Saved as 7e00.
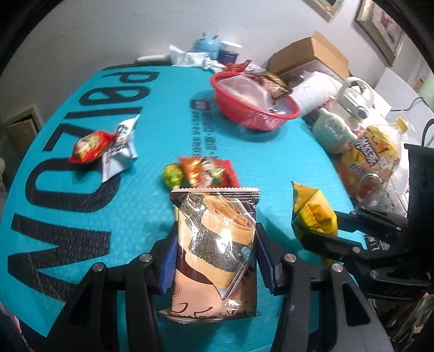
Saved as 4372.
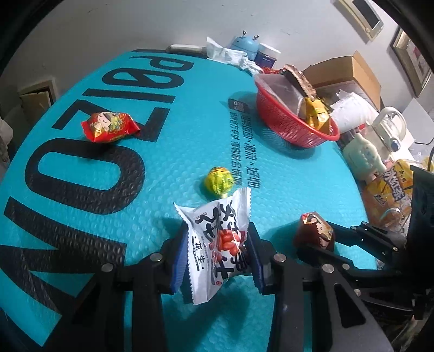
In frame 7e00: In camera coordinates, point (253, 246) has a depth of ten centimetres.
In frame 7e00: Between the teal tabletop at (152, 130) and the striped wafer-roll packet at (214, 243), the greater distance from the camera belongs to the teal tabletop.
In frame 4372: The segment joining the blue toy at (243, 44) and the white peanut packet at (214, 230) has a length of fifty-one centimetres.
